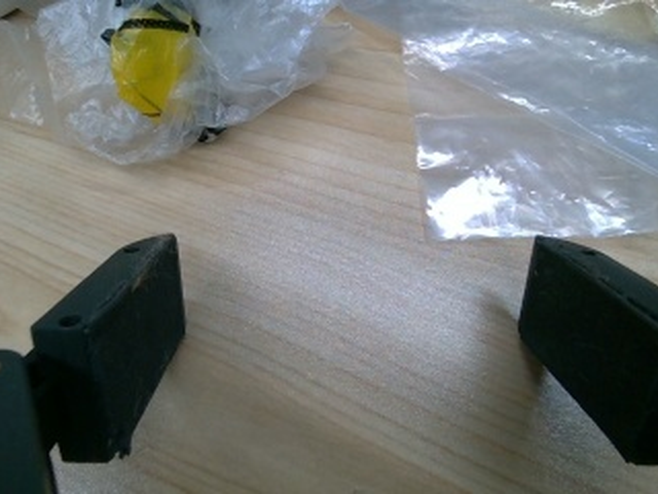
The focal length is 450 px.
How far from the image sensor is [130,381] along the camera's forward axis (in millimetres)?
67

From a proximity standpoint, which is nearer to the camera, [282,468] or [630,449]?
[630,449]

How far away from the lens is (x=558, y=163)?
12.4cm

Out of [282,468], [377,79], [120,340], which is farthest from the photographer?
[377,79]

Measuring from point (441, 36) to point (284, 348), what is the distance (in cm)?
11.1

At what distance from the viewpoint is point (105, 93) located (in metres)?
0.11

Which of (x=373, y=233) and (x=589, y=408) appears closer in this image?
(x=589, y=408)

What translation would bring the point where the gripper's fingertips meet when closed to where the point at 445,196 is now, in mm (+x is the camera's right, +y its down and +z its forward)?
(25, -22, 7)

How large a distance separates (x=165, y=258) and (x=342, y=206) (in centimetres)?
5.2

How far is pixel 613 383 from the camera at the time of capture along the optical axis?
69mm

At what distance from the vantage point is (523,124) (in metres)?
0.13

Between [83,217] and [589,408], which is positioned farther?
[83,217]

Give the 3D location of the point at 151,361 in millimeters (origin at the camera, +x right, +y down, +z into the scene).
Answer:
(-30, 19, 73)

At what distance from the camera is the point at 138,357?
69 millimetres

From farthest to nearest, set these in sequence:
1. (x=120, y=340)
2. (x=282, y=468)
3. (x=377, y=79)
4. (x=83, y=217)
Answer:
(x=377, y=79) → (x=83, y=217) → (x=282, y=468) → (x=120, y=340)

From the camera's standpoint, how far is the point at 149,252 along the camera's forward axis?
77 mm

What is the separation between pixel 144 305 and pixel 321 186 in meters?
0.06

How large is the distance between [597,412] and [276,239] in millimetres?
75

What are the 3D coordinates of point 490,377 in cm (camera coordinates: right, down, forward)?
(3.6, 2.9, 9.9)

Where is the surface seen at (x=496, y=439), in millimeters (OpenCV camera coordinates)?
(35, 40, 94)

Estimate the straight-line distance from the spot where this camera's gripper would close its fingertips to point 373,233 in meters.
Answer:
0.01

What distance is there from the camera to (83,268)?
0.350 feet

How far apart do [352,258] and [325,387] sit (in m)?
0.03

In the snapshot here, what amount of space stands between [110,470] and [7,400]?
0.05 m

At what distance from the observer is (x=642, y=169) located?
0.12m

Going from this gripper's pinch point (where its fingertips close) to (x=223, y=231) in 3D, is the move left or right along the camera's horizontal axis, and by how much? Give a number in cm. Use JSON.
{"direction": "left", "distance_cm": 3.2}

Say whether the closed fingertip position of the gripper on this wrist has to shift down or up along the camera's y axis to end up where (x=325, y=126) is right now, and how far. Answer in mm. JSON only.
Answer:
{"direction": "up", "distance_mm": 43}
